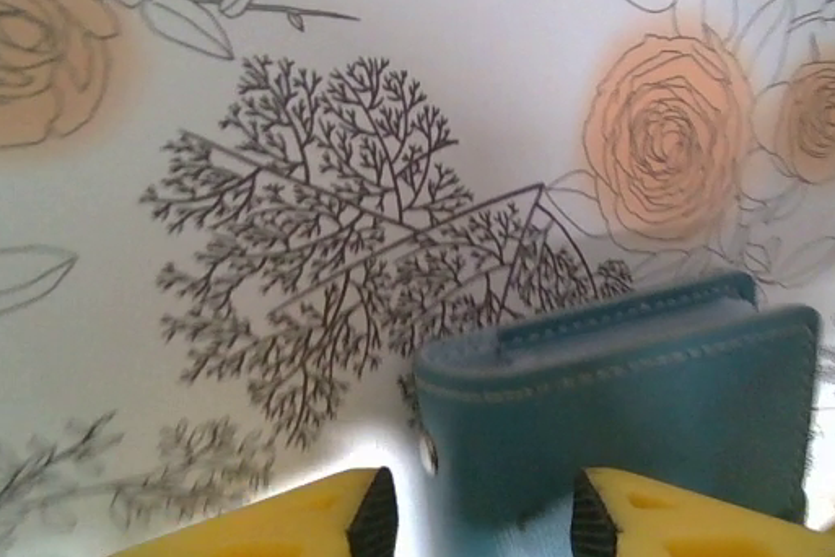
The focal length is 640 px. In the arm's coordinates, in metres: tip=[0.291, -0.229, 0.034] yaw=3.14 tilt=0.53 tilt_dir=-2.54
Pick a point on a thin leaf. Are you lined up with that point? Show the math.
Thin leaf: at (176, 18)
Where the gripper would land: (478, 490)
Offset right in the picture ≈ -0.036 m
Offset up in the picture ≈ 0.068 m
Picture right, in the arm's axes = (cos(yaw), sin(yaw)) = (cos(3.14), sin(3.14)) = (-1.000, 0.002)
Picture up, in the arm's axes = (-sin(yaw), cos(yaw)) = (-0.002, -1.000)
Move = offset right * picture right + offset up * picture up = -0.036 * (-1.000, 0.002) + 0.068 * (-0.002, -1.000) = (0.036, -0.068) m
Goal = tip + move = (0.291, -0.229) + (0.036, -0.068) = (0.327, -0.297) m
Distance to move = sqrt(0.036^2 + (-0.068)^2) = 0.077 m
Lined up (within 0.02 m)? 0.077 >= 0.02, so no
